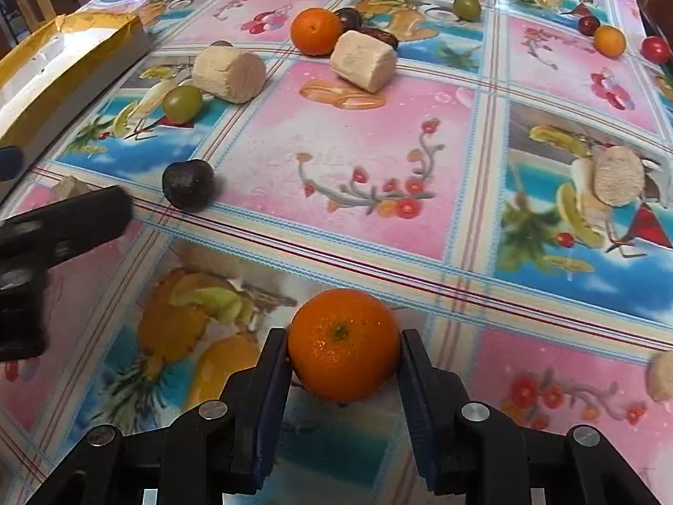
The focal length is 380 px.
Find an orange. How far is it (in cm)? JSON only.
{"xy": [343, 337], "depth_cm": 10.0}
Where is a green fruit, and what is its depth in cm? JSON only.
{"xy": [183, 101], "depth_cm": 20.3}
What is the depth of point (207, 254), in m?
0.165
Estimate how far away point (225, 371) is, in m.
0.136
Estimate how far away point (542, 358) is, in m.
0.129
